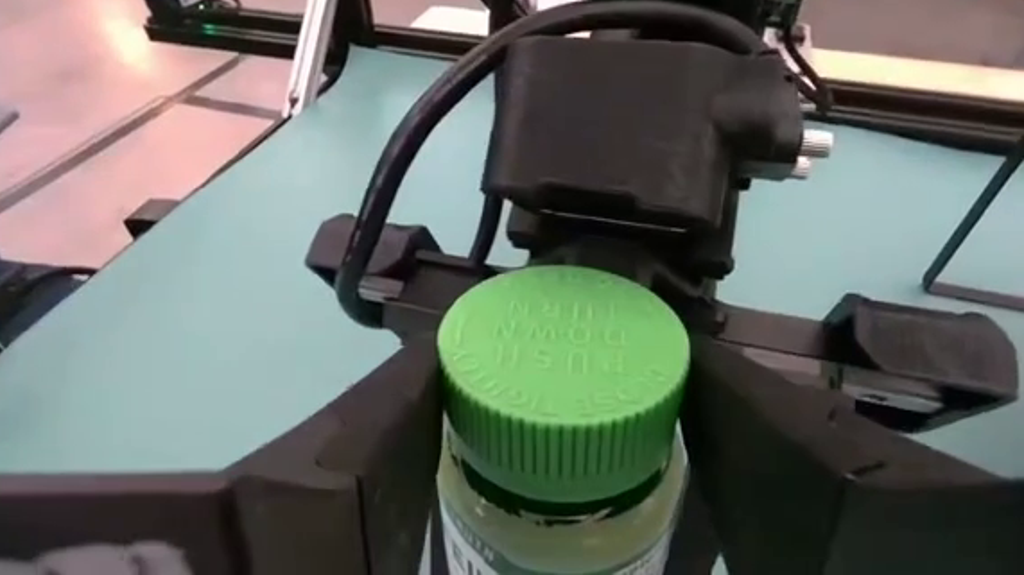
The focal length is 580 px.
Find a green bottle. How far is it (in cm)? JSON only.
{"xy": [562, 341], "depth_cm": 9.4}
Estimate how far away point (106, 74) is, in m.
2.42
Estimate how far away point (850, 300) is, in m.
0.14
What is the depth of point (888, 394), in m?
0.13
